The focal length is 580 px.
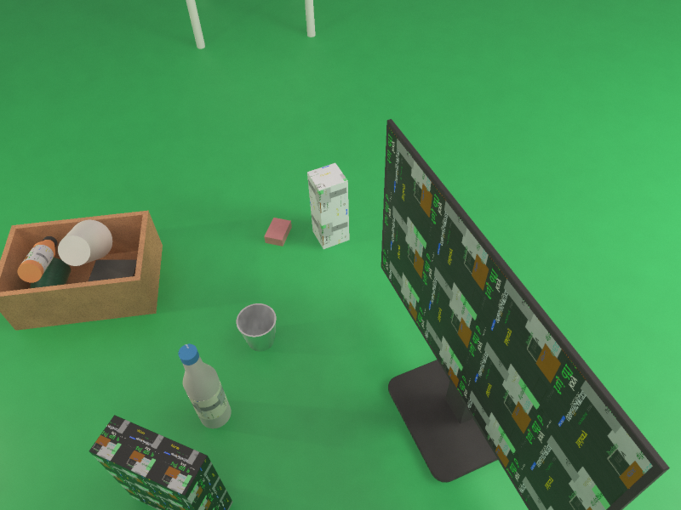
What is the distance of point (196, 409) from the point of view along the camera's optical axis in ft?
3.396

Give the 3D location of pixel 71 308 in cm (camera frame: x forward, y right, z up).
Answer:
(121.2, -56.7, -11.4)

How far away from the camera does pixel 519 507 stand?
0.981 meters

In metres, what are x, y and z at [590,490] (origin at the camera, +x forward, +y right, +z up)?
(0.682, 0.296, -0.280)

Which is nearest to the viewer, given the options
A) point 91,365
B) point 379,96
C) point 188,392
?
point 188,392

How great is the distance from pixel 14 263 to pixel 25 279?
0.103m

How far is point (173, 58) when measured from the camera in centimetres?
192.9

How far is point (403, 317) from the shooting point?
1236mm

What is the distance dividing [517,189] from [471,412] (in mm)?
710

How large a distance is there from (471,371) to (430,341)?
0.474 ft

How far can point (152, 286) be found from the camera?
1.259 meters

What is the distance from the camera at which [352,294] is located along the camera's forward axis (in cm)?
127.9

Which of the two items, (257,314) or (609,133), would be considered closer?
(257,314)

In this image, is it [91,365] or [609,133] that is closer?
[91,365]

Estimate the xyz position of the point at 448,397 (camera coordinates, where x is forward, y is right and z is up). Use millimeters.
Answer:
(1082, 202, -268)

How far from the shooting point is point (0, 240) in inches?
55.66

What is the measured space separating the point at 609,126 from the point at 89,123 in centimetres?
150.7

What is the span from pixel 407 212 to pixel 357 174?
60.5 centimetres

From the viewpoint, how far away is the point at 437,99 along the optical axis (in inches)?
68.47

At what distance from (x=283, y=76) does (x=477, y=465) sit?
52.09 inches

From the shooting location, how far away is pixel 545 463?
0.770 metres

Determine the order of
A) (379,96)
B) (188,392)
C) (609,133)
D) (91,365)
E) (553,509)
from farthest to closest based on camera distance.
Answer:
1. (379,96)
2. (609,133)
3. (91,365)
4. (188,392)
5. (553,509)
